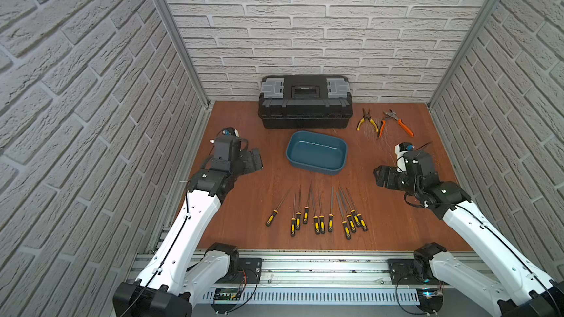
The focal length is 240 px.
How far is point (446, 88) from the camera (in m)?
1.149
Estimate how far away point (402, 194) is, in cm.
92.8
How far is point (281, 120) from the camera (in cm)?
104.6
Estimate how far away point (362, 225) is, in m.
0.841
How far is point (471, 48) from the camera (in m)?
0.980
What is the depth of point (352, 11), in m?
0.913
